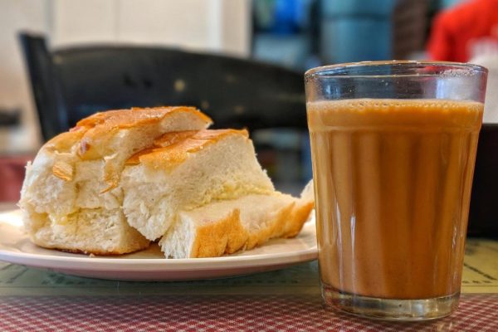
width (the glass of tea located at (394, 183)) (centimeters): 5.7
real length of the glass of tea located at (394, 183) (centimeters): 9.2
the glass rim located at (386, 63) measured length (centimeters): 6.6
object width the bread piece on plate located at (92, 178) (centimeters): 6.1
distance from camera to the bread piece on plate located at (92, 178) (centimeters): 38.4
